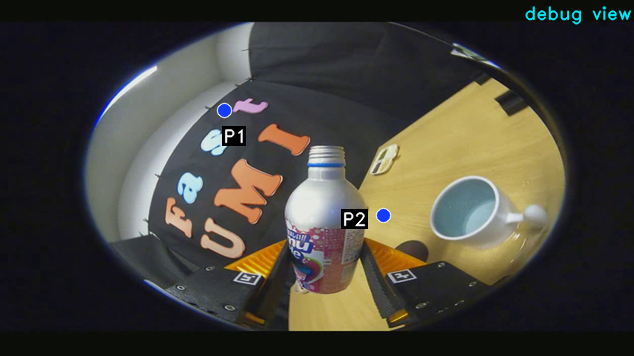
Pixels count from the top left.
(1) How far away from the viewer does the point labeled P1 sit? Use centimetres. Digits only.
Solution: 74.3
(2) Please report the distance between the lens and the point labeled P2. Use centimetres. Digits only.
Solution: 36.8
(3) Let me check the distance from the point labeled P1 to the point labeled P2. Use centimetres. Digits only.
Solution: 94.0
